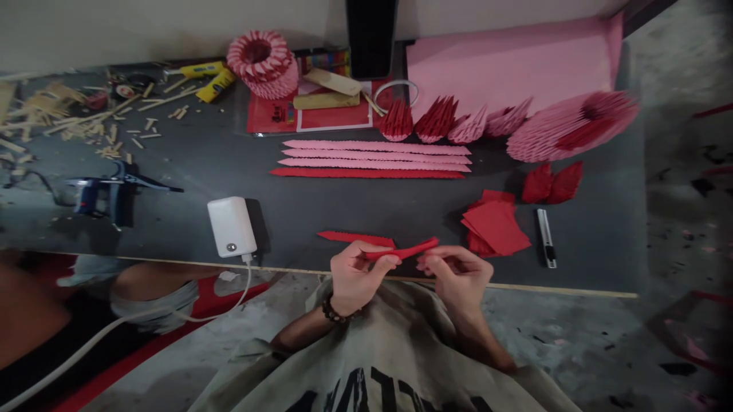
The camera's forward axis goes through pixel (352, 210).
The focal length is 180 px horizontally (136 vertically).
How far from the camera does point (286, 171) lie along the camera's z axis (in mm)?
367

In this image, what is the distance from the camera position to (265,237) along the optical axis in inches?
14.62

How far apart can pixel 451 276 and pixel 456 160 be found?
25.3 cm

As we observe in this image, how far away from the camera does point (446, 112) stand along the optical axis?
25.5 cm

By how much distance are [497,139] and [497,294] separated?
1089 mm

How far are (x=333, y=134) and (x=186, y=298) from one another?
2.600ft

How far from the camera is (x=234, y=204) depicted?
35.6 centimetres

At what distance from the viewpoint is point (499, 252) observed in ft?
0.970

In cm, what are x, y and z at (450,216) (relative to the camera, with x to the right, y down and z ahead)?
(17.5, 1.5, 32.3)

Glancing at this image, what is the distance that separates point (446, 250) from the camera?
0.245 m

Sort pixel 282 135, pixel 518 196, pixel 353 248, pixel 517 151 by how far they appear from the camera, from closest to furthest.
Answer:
1. pixel 353 248
2. pixel 517 151
3. pixel 518 196
4. pixel 282 135

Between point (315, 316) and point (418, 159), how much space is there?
0.397m

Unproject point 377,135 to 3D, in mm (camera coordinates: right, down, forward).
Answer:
(47, -190, 345)

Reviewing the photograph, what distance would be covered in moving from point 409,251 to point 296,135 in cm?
35.9

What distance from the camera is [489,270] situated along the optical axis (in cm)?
24.0

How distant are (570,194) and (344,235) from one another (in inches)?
14.91

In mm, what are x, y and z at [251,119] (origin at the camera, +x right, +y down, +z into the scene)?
(-215, -255, 383)

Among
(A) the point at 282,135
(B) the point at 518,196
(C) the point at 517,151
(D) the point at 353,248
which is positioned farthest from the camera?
(A) the point at 282,135

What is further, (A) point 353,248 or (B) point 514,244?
(B) point 514,244

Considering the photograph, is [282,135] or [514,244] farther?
[282,135]

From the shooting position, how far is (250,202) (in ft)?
1.237

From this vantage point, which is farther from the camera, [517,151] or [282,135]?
[282,135]

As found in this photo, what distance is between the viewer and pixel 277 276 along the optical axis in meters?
1.110
